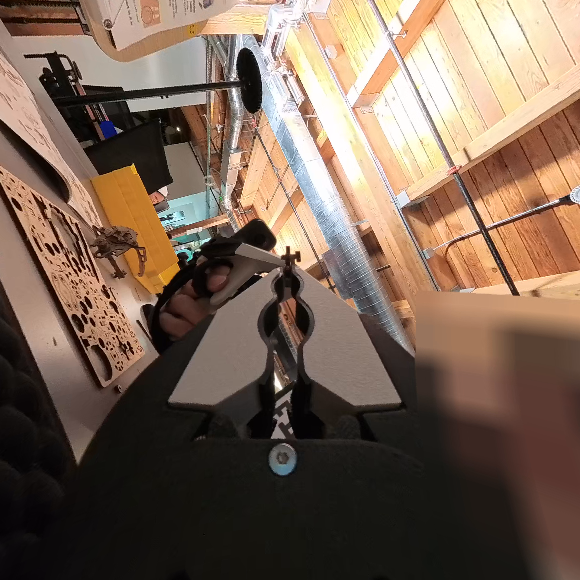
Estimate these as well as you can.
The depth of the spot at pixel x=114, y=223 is 0.563 metres.
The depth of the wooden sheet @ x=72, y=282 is 0.207 metres.
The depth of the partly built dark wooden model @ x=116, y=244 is 0.341 metres.
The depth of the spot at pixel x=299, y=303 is 0.103 metres.
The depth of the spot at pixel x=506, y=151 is 1.974 metres.
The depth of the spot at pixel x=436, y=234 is 2.722 metres.
